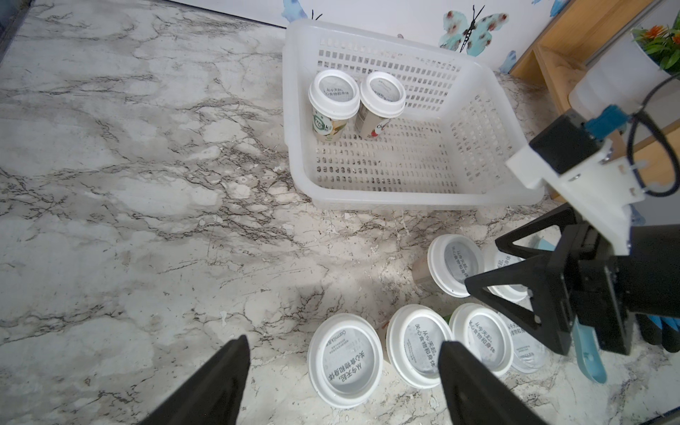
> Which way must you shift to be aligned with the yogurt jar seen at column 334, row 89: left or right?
left
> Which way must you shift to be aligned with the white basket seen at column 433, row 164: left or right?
right
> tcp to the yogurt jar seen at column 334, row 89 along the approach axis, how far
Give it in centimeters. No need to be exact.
31 centimeters
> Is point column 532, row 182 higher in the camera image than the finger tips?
yes
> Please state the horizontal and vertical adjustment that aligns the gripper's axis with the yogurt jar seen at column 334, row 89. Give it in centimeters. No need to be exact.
1 centimeter to the left / 9 centimeters up
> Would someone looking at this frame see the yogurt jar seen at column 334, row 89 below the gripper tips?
no
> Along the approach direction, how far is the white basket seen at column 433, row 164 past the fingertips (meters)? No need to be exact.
0.36 meters
